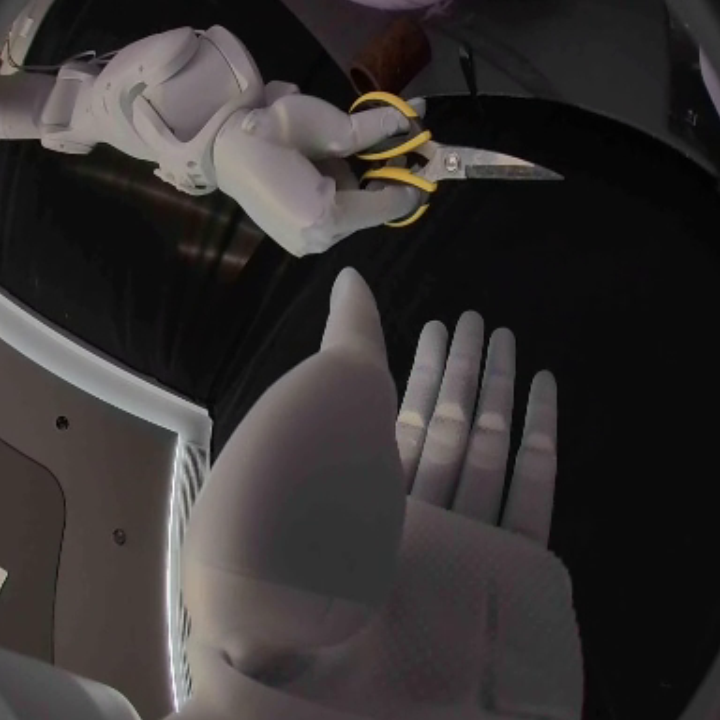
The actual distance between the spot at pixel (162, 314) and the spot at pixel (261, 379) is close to 0.658 meters.
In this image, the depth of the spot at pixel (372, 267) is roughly 0.797 meters.
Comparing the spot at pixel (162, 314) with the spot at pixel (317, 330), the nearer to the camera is the spot at pixel (317, 330).
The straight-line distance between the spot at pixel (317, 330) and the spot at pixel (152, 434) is 1.082 meters.
